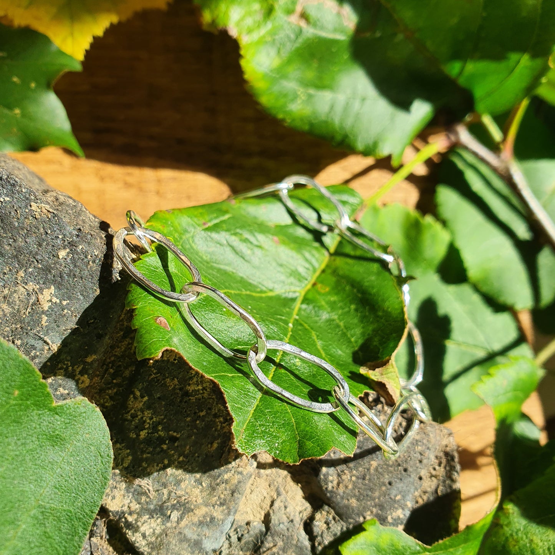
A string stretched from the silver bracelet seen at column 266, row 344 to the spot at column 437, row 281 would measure 3 in.
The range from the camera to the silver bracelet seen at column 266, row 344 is 4 in.
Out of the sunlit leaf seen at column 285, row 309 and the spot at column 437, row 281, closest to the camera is the sunlit leaf seen at column 285, row 309.
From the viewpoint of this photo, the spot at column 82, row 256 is 5 in away.
